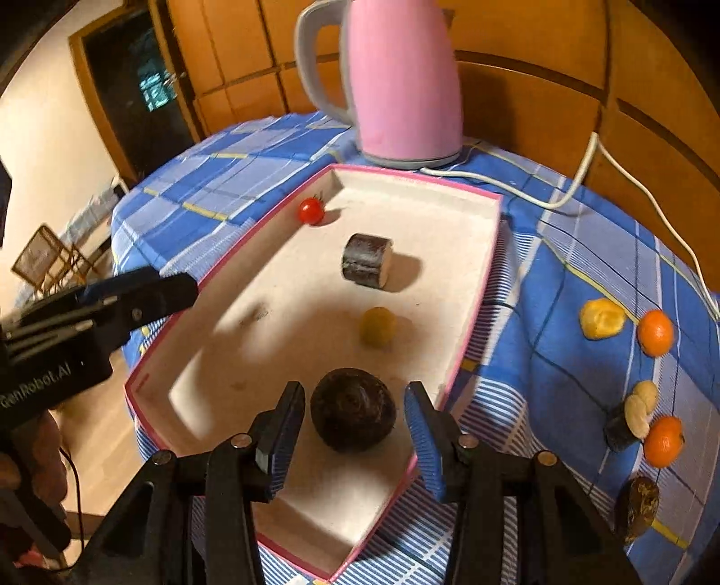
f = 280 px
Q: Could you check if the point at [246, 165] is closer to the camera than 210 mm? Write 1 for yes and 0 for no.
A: 0
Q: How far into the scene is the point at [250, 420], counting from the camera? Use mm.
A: 154 mm
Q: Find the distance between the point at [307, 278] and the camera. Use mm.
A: 215 mm
